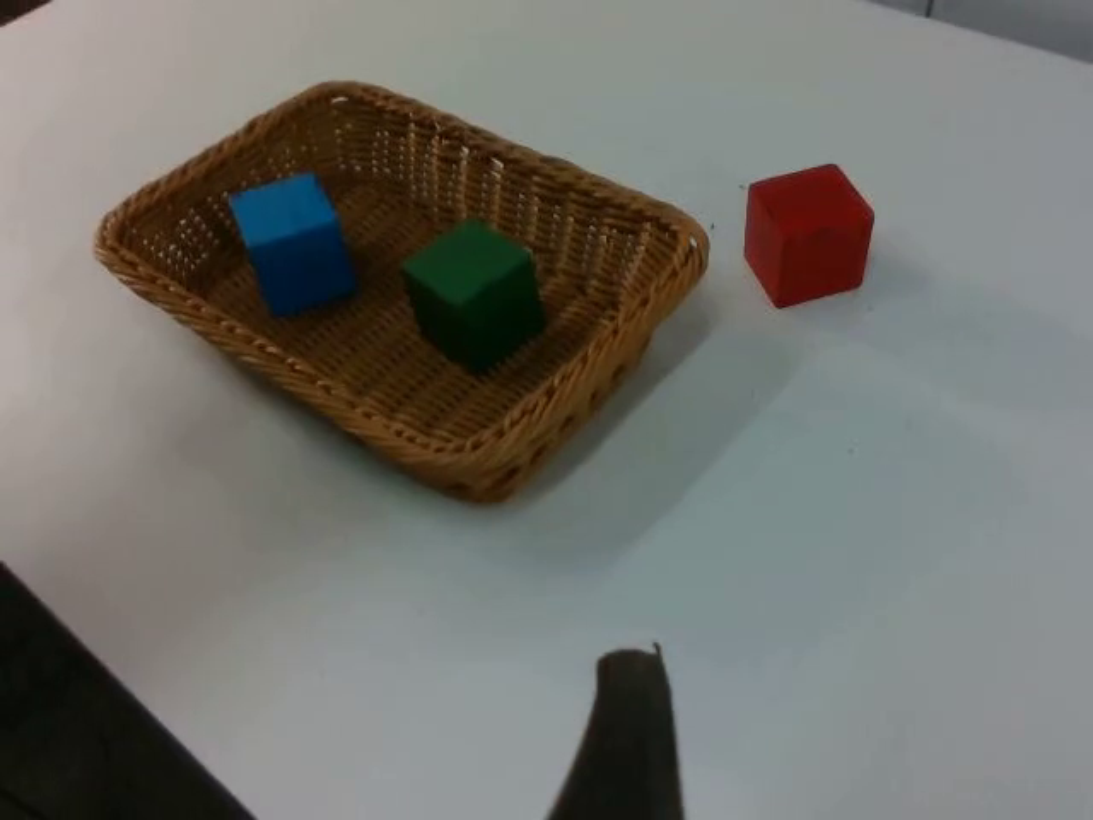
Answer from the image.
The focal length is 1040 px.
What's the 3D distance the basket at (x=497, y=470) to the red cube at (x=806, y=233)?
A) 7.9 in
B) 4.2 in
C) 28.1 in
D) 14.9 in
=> A)
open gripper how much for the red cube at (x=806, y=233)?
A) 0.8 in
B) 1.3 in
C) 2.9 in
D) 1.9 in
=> C)
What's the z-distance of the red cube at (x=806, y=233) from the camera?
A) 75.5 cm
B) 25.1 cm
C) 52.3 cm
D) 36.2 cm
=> C)
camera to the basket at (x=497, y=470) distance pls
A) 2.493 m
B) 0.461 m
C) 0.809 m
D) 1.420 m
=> B)
